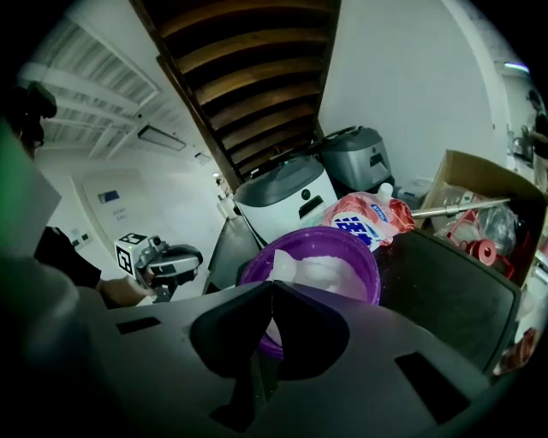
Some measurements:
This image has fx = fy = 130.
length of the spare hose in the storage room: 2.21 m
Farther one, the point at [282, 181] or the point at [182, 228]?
point at [182, 228]
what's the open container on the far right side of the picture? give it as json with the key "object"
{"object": "cardboard box"}
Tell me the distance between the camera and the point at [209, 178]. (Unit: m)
4.56
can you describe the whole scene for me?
a dark gripper reaches toward a purple tub with white stuff in it, sitting on a dark surface. behind it are two grey and white bins, a red and white plastic bag and an open cardboard box full of odds and ends. on the left someone's hand is near a device with a black and white marker cube, and there's a wooden staircase overhead.
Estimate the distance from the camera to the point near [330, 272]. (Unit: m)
0.18
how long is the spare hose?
the spare hose is 2.21 m long.
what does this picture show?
a wide-angle view from a gripper over a purple tub, with bins, a plastic bag and a cardboard box around it in a white-walled room.
